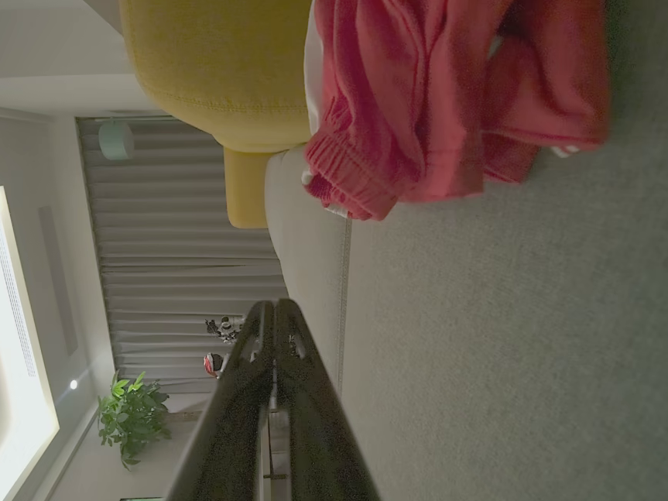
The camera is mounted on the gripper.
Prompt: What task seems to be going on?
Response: The gripper seems to be about to pick up or tidy clothing on a sofa.

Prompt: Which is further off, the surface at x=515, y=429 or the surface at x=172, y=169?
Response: surface at x=172, y=169

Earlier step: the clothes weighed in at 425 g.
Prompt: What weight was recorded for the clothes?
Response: 425 g

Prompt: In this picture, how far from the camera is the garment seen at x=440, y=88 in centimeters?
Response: 14.9

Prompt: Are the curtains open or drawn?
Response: The curtains look drawn.

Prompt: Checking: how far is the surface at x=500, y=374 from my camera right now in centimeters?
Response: 18.8

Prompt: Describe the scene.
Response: A sideways view of a room shows a grey fabric surface, like a sofa seat, with red clothing lying on it beside a yellow cushioned piece. A dark gripper reaches into view from the edge. Long grey curtains, a leafy green plant and a bright ceiling light are in the background.

